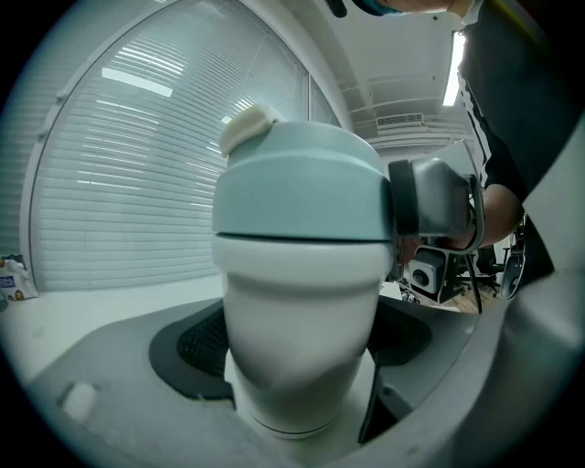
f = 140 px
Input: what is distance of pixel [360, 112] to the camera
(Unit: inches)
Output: Close to 82.1 in.
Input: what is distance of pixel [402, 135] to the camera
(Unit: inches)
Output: Close to 73.6 in.
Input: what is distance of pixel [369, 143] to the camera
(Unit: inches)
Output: Close to 90.4 in.
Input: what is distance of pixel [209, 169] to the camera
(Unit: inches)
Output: Close to 15.3 in.
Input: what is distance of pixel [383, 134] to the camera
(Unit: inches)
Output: Close to 81.5 in.
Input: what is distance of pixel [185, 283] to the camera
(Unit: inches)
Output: Close to 12.9 in.
